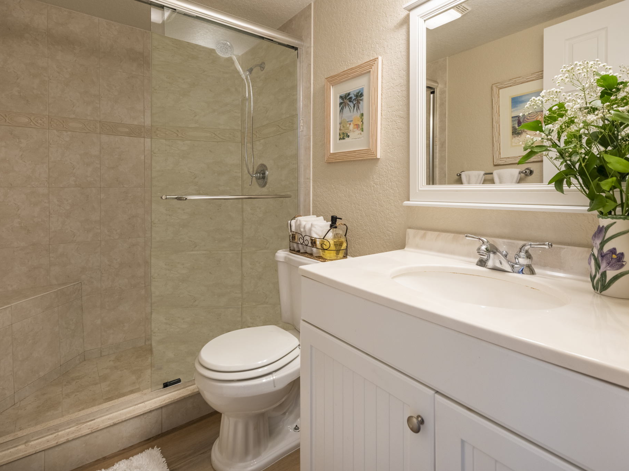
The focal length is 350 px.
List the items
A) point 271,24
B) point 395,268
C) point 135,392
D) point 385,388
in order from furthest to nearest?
1. point 271,24
2. point 135,392
3. point 395,268
4. point 385,388

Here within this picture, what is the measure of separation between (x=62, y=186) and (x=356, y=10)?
2003 millimetres

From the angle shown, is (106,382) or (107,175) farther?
(107,175)

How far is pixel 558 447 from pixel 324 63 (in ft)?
5.74

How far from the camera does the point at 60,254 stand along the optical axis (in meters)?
2.16

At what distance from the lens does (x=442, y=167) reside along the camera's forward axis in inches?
49.2

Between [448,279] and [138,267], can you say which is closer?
[448,279]

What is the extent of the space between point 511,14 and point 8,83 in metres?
2.52

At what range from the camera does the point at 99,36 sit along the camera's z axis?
88.1 inches

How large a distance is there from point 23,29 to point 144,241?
4.66ft

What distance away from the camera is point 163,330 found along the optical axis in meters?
1.71

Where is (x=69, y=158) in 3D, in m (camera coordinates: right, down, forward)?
(-1.56, -0.49, 2.17)

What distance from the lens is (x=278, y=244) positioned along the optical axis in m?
1.94

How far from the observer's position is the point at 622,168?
71 cm

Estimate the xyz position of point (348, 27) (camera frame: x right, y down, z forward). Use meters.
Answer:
(0.16, -0.96, 1.62)

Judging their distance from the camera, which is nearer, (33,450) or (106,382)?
(33,450)

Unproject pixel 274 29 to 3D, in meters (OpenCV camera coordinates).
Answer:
(-0.23, -1.19, 2.00)

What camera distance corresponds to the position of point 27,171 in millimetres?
2036

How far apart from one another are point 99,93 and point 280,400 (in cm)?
221

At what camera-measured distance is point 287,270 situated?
165 centimetres

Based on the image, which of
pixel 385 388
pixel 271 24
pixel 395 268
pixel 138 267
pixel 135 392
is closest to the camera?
pixel 385 388

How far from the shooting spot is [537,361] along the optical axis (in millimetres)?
539

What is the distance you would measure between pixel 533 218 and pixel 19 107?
8.67 ft
